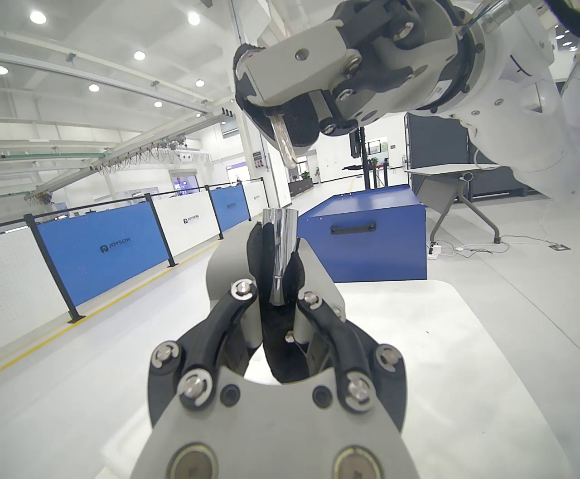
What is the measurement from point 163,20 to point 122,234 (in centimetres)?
344.9

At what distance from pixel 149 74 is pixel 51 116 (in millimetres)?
2284

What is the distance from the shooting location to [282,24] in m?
4.006

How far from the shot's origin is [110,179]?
17.053 ft

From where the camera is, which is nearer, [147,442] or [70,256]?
[147,442]

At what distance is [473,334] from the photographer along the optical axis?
1.302 ft

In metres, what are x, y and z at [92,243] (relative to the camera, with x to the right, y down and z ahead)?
(-2.239, -0.003, 2.526)

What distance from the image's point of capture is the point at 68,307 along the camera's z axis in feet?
7.364

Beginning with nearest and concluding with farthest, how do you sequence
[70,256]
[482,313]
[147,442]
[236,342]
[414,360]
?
[147,442] < [236,342] < [414,360] < [482,313] < [70,256]

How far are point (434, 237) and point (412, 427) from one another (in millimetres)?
2797

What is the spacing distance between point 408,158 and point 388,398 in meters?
4.400

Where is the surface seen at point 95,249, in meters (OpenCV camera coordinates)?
(-2.221, 0.069, 2.555)

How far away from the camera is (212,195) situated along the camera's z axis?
15.221 feet

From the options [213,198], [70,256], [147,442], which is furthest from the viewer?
[213,198]

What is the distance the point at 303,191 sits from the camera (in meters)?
7.903

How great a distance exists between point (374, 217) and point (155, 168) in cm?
679.7

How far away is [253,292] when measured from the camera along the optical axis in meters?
0.091

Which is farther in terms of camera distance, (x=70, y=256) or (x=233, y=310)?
(x=70, y=256)

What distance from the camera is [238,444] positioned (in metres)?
0.049

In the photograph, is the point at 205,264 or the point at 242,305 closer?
the point at 242,305

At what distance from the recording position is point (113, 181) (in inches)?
204.63

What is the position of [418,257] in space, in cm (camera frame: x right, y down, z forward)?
(42.9, 4.2, 64.6)

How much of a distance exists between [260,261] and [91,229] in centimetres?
330.3
